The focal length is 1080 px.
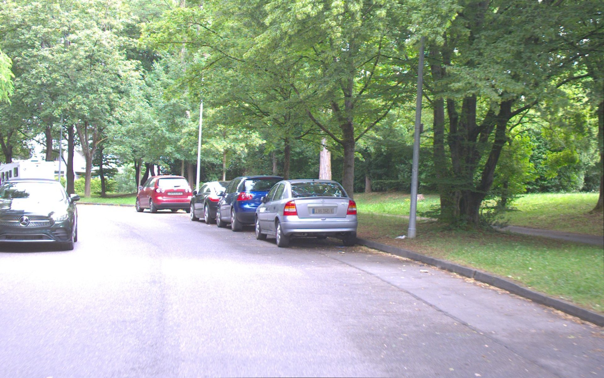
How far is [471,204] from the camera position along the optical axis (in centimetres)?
2428

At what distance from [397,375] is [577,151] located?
104ft

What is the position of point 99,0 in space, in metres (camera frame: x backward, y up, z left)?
(-69.39, 11.78, 12.88)

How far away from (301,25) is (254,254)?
4588 mm

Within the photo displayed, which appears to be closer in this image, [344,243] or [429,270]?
[429,270]

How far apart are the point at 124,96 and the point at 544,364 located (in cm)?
6066

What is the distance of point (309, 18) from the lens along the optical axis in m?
18.0

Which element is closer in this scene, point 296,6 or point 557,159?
point 296,6

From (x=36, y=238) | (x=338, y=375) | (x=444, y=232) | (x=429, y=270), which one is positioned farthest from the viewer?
(x=444, y=232)

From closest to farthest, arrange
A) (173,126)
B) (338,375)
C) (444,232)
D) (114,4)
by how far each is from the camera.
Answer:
1. (338,375)
2. (444,232)
3. (173,126)
4. (114,4)

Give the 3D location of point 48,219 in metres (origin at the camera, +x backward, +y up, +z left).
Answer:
(-21.48, -0.67, 5.00)

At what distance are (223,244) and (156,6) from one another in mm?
55740

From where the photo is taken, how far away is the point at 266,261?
18815mm

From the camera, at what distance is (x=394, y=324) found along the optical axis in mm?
10880

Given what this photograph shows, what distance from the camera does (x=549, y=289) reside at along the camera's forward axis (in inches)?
518

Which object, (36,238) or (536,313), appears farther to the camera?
(36,238)

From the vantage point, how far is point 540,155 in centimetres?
3899

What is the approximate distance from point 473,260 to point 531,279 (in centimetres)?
308

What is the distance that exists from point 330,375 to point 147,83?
205 feet

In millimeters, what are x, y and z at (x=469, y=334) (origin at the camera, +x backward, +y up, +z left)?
(-10368, -1421, -1628)

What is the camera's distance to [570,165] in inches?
1537

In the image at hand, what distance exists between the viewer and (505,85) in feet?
58.3

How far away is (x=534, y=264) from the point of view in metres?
15.4
